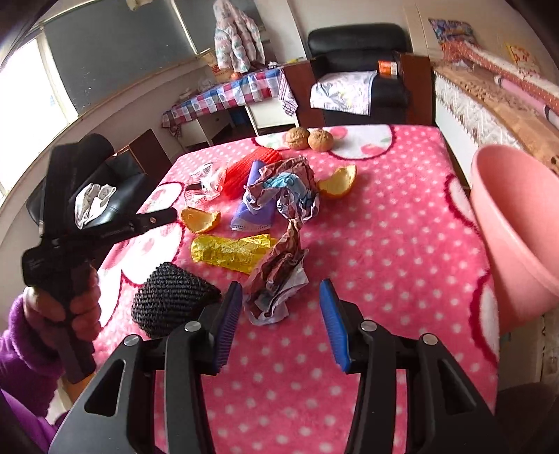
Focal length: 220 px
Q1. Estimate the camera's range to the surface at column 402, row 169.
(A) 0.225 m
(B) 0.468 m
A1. (A)

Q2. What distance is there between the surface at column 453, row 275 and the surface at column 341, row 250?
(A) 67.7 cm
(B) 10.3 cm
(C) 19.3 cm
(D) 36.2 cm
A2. (B)

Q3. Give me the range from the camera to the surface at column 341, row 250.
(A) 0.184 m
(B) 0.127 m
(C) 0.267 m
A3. (A)

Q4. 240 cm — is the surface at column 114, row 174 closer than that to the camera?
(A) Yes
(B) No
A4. (A)

